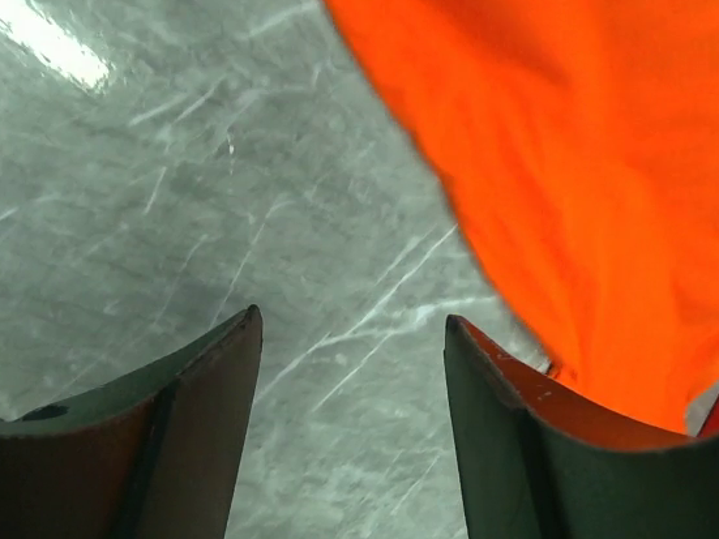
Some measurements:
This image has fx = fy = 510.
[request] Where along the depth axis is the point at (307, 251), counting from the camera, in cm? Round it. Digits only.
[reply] 24
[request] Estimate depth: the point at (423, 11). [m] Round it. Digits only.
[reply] 0.24
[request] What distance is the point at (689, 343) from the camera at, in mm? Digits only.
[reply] 463
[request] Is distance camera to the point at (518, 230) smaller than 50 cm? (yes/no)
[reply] Yes
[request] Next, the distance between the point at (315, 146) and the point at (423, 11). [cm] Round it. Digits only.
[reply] 8
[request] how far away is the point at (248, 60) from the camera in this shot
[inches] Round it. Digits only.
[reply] 8
